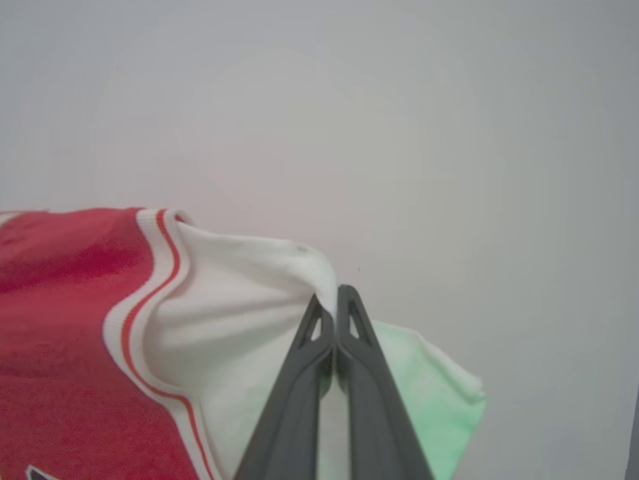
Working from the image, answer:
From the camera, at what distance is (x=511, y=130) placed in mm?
287

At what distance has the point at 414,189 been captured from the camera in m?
0.291

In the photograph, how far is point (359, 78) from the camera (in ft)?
0.931

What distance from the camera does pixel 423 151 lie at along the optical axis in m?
0.289

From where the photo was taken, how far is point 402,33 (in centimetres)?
28.1

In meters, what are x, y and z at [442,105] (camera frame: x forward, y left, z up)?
(0.285, -0.107, 0.118)

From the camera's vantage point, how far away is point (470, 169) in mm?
289

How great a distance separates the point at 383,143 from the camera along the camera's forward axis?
28.8cm

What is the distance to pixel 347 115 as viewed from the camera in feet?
0.940

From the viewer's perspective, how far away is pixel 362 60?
28.2cm
